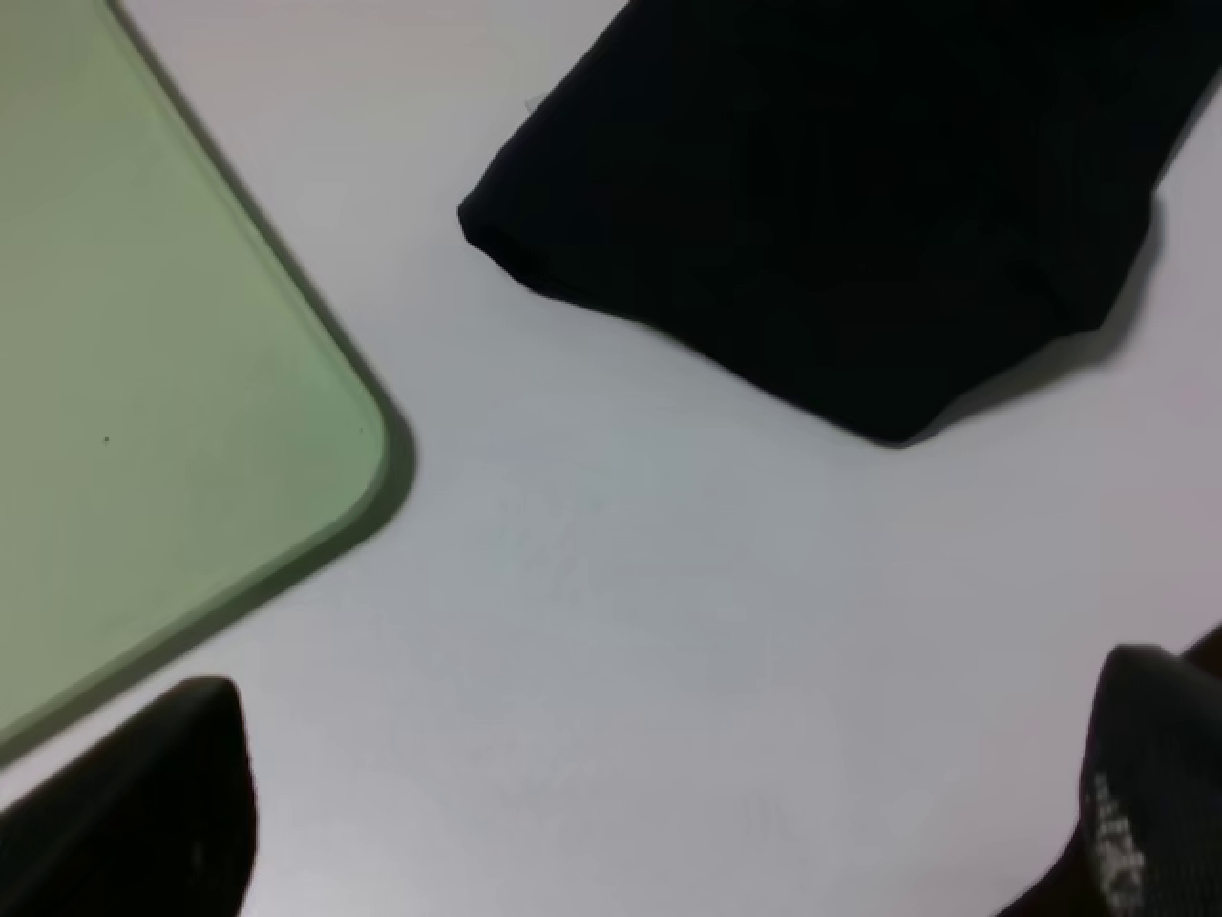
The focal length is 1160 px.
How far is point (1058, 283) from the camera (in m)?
0.38
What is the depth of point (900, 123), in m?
0.38
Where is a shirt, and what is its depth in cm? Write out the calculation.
Position in the image: (860, 190)
Opposite edges: (461, 222), (1148, 222)
Apparent size = 1148 - 461 = 687 px
Real size ≈ 23.3 cm
Depth = focal length * real size / apparent size = 1160 * 23.3 / 687 = 39.3 cm
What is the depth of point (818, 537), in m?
0.37
